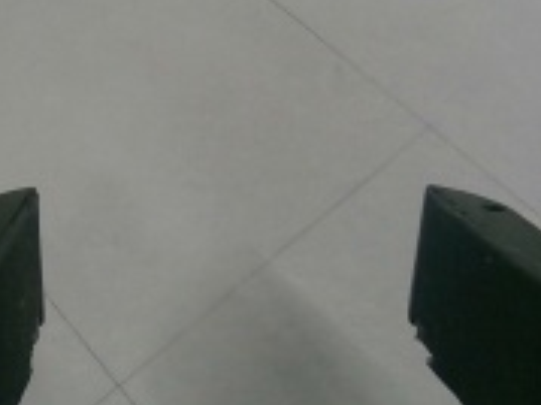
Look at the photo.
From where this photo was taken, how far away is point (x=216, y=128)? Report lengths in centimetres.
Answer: about 15.6 cm
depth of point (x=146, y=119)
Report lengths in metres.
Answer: about 0.155 m
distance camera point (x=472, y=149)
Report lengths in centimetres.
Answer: about 16.2 cm
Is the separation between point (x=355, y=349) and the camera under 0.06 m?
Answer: no
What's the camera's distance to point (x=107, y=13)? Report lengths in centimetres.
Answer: about 16.8 cm
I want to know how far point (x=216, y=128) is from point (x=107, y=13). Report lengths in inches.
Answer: about 1.8 in
